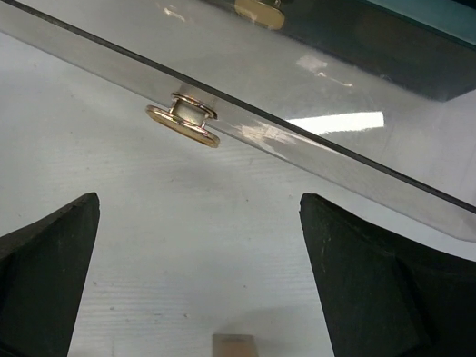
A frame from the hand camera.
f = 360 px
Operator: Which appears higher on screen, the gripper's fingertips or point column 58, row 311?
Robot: the gripper's fingertips
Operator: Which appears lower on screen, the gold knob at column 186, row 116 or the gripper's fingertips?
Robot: the gripper's fingertips
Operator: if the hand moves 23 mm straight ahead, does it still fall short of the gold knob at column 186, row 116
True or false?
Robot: true
